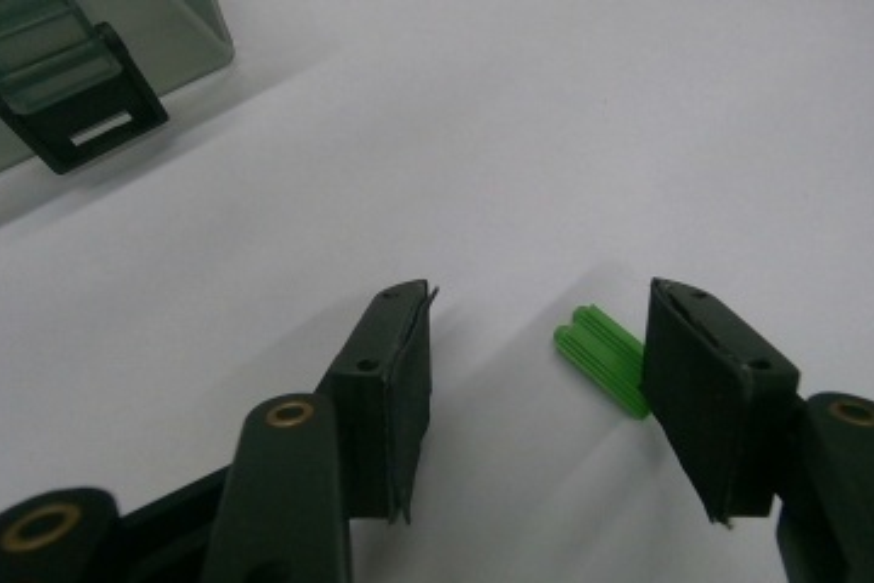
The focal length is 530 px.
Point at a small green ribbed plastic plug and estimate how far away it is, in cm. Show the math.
Location: (600, 358)
Opposite edges: (592, 383), (634, 336)
Size in the image = √((634 - 592)² + (383 - 336)²) = 63 px
True size ≈ 1.3 cm
Distance from the camera = focal length × true size / size in the image = 530 × 1.3 / 63 = 10.9 cm
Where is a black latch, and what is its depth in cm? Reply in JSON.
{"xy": [86, 115], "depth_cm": 11.3}
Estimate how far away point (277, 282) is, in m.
0.115
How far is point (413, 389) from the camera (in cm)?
8.1
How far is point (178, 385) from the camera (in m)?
0.104
